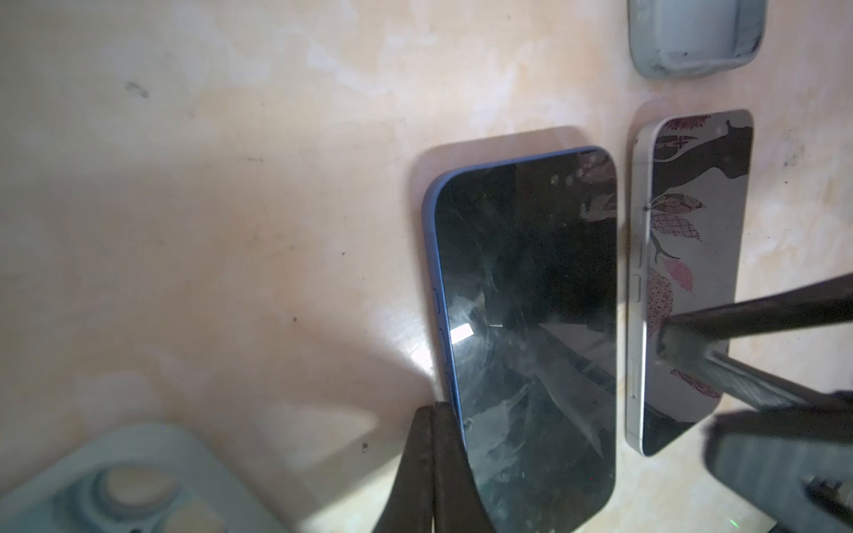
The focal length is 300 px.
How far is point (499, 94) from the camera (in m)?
0.09
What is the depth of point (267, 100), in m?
0.07
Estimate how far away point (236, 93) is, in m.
0.07
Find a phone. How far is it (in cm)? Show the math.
Location: (691, 152)
Edges: (660, 449), (696, 115)
Apparent size = sqrt((696 - 660)**2 + (449 - 115)**2) = 336 px
Actual size ~ 14.9 cm
Depth = focal length * actual size / apparent size = 300 * 14.9 / 336 = 13.3 cm
